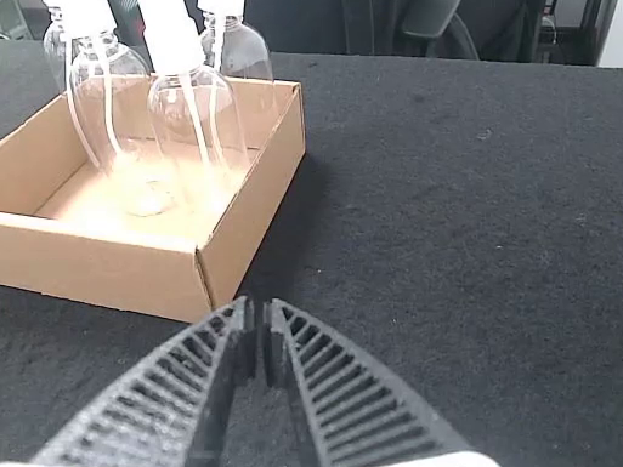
the point at (148, 221) distance from viewpoint: 31.5cm
lens-to-point at (318, 428) distance: 9.5cm
the point at (509, 238) or the point at (264, 386) in front: The point at (264, 386)
